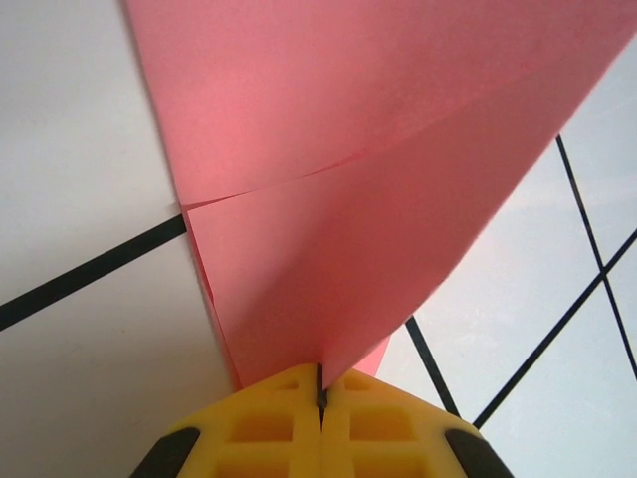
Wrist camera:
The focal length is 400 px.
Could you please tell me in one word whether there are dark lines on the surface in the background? Yes
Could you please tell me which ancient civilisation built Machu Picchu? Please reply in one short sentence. Machu Picchu was built by the Inca.
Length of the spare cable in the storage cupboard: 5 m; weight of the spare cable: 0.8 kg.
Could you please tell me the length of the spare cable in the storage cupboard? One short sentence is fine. The spare cable is 5 m long.
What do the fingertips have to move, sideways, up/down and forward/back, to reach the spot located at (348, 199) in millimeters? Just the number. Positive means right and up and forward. (7, 36, 30)
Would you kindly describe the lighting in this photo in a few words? Bright, with some soft shadows
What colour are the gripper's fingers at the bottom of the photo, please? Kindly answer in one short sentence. The gripper's fingers are yellow.
